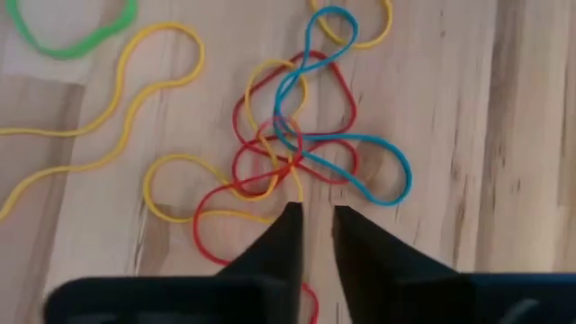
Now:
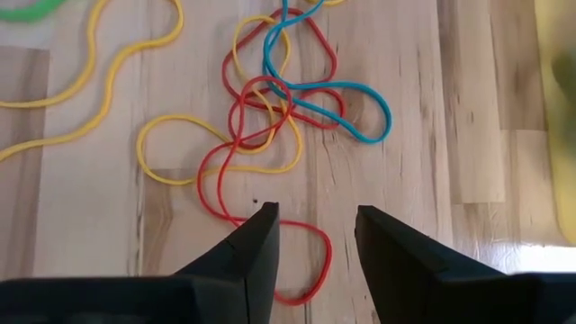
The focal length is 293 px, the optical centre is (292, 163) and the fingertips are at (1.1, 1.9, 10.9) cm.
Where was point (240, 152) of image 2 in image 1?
[240, 198]
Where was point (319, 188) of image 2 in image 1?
[317, 246]
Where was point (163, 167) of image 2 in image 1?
[165, 203]
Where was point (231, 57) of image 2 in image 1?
[243, 101]
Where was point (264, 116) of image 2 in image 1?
[269, 165]
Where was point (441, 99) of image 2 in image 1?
[480, 162]
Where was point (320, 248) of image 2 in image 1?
[308, 309]
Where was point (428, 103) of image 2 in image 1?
[462, 165]
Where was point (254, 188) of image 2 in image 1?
[249, 236]
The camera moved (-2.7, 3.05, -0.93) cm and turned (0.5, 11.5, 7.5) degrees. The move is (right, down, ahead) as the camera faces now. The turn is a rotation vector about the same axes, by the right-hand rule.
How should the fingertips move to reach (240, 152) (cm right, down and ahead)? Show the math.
Match in image 1: (240, 198)
Lens distortion: small
With the camera's turn undone = (240, 198) rotated by (-0.5, -11.5, -7.5) degrees = (182, 214)
Shift in y = 214 − 152 = 62 px
Pixels from centre = 214 − 163 = 51 px
Depth = (focal length × move down − pixels from centre × move ahead) / shift = (293 × 3.05 − 51 × (-0.93)) / 62 = (893.65 − (-47.43)) / 62 = 941.08 / 62 = 15.2 cm
Right of the camera = (x − centre x) × depth / focal length = (240 − 292) × 15.2 / 293 = -2.7 cm
Down from the camera = (y − centre y) × depth / focal length = (152 − 163) × 15.2 / 293 = -0.6 cm
From the fingertips = (right, down, depth) − fingertips = (-2.7, -0.6, 15.2) − (1.1, 1.9, 10.9) = (-3.8, -2.5, 4.3) cm
Between the fingers? no
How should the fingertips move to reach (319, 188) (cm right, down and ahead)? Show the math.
Match in image 1: (317, 246)
Lens distortion: small
With the camera's turn undone = (317, 246) rotated by (-0.5, -11.5, -7.5) degrees = (269, 249)
Shift in y = 249 − 188 = 61 px
Pixels from centre = 249 − 163 = 86 px
Depth = (focal length × move down − pixels from centre × move ahead) / shift = (293 × 3.05 − 86 × (-0.93)) / 61 = (893.65 − (-79.98)) / 61 = 973.63 / 61 = 16.0 cm
Right of the camera = (x − centre x) × depth / focal length = (319 − 292) × 16.0 / 293 = 1.5 cm
Down from the camera = (y − centre y) × depth / focal length = (188 − 163) × 16.0 / 293 = 1.4 cm
From the fingertips = (right, down, depth) − fingertips = (1.5, 1.4, 16.0) − (1.1, 1.9, 10.9) = (0.4, -0.5, 5.1) cm
Between the fingers? no
